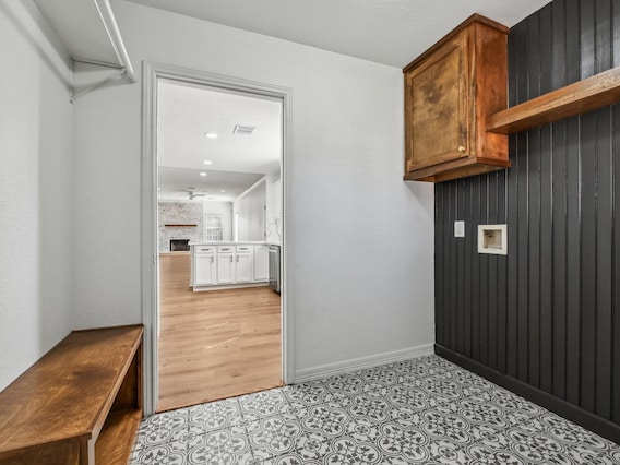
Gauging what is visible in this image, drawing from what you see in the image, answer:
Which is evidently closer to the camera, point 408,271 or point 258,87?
point 258,87

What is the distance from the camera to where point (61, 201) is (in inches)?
60.7

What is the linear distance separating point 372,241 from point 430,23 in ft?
5.23

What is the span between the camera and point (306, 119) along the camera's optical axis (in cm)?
225

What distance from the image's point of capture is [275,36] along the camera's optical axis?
2144 mm

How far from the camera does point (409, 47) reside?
90.8 inches

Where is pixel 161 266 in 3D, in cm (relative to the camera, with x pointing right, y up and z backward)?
(-397, -92, -782)

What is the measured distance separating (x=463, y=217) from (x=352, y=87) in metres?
1.39

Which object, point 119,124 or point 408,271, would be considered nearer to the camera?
point 119,124

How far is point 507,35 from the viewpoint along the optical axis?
82.9 inches

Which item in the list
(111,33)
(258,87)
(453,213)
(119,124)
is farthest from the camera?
(453,213)

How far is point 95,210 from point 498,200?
265 cm

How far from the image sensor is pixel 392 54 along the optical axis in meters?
2.39

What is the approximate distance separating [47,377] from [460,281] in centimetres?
265

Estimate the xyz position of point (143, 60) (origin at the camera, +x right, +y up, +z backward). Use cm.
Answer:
(-103, 106, -181)

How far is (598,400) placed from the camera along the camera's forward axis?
5.37ft

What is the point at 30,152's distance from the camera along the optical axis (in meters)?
1.26

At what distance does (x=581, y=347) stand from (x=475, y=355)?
0.73 metres

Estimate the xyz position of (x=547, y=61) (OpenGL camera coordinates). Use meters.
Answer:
(1.48, 1.07, -1.89)

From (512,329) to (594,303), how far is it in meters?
0.52

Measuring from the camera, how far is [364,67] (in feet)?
8.07

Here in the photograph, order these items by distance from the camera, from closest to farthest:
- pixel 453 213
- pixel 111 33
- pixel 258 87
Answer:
pixel 111 33 < pixel 258 87 < pixel 453 213

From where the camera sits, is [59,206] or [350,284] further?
[350,284]
